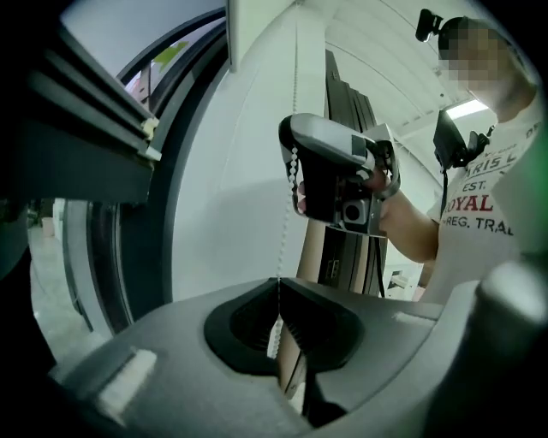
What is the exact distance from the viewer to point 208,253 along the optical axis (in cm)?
21.0

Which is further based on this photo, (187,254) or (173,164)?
(187,254)

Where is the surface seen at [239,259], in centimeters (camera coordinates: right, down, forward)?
(-6.3, 7.6, 22.0)

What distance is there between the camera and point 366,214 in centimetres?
12.9

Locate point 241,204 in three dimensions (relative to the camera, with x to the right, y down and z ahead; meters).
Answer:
(-0.057, -0.021, 0.218)

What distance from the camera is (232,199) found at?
0.21 metres

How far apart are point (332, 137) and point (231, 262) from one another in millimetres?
229

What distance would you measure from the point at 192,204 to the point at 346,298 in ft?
0.80

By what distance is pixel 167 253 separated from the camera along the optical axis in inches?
7.27

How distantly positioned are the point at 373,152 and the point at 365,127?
56.6cm

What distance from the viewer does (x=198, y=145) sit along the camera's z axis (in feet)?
0.65

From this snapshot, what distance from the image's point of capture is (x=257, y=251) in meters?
0.23

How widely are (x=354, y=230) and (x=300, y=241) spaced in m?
0.11

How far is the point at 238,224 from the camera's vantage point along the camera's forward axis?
0.714 ft

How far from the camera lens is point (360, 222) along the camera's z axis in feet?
0.44

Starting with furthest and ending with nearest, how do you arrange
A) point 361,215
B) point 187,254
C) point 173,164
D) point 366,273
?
point 366,273, point 187,254, point 173,164, point 361,215

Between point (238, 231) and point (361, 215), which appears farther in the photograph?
point (238, 231)
